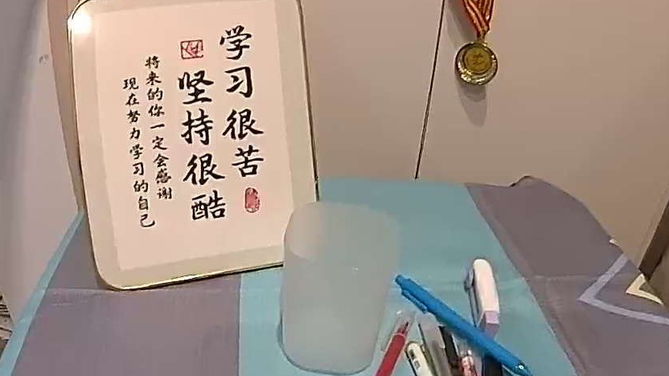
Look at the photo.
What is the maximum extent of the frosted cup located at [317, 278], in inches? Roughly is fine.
4
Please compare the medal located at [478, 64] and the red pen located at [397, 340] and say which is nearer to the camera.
red pen
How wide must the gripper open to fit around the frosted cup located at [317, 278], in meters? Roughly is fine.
0.06
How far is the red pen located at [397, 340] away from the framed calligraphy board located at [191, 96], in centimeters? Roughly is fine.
24
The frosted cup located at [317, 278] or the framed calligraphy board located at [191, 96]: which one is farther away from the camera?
framed calligraphy board
